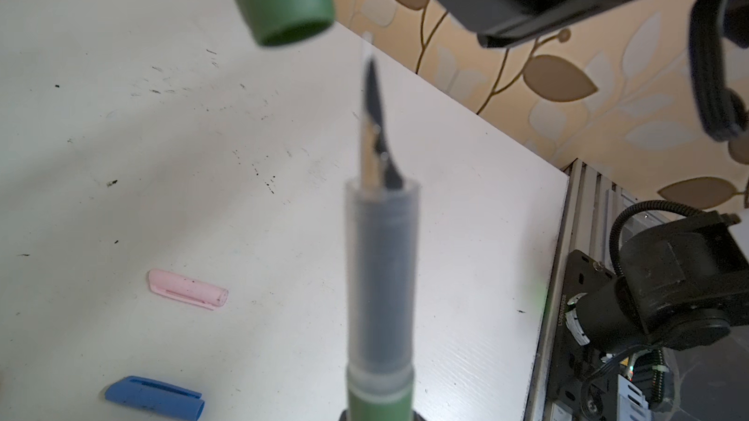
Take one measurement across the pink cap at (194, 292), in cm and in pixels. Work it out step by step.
Real span ≈ 6.0 cm
Edge pixels: (148, 278), (225, 301)
Span in pixels = sqrt((225 - 148)^2 + (301 - 278)^2) = 80 px
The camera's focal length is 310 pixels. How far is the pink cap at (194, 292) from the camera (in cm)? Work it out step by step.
Distance = focal length * real span / span in pixels = 310 * 6.0 / 80 = 23.2 cm
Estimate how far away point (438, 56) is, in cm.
55.1
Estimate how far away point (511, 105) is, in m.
0.543
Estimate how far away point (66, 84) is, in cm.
31.2
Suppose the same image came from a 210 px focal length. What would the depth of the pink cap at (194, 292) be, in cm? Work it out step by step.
Distance = focal length * real span / span in pixels = 210 * 6.0 / 80 = 15.8 cm
